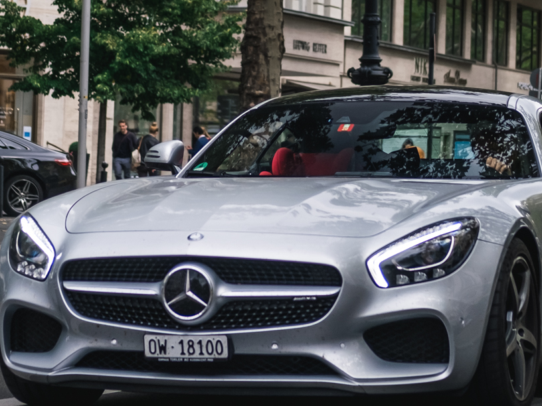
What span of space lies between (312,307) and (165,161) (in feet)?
6.81

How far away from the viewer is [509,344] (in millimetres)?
7292

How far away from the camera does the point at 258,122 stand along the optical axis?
8702 millimetres

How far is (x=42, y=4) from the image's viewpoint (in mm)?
39015

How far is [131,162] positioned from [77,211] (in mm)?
28375

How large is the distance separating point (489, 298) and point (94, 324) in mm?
1485

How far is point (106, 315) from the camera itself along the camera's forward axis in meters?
6.99

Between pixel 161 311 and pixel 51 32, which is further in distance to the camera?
pixel 51 32

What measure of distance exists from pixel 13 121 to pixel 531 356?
107ft

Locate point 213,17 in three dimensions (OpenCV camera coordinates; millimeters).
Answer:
(-1097, -3544, 35344)

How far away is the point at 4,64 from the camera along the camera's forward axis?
128 feet

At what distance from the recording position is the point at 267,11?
22.7m

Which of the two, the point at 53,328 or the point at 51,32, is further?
the point at 51,32

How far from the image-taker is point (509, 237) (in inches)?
285

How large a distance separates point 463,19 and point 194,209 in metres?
51.3

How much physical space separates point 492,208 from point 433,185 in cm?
44

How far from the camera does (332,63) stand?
47.8 m

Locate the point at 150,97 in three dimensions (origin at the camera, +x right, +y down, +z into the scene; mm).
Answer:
(-2239, -1959, 34516)

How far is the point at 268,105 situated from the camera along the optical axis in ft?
29.0

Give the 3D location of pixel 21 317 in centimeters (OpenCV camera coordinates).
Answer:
(-97, 44, 726)
